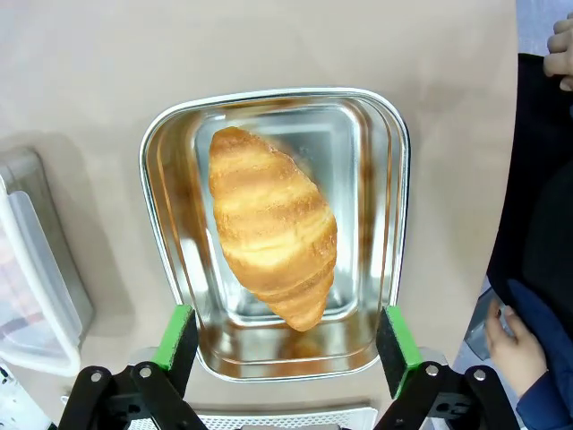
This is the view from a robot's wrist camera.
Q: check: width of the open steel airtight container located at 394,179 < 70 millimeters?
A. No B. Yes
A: A
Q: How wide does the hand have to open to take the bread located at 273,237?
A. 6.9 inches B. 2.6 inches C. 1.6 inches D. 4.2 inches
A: B
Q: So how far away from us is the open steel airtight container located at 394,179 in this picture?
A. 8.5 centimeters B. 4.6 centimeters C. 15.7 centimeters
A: C
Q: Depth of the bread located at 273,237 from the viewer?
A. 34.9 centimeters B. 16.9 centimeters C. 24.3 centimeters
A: B
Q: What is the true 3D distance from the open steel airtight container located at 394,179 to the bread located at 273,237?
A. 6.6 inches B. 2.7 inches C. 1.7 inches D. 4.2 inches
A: B
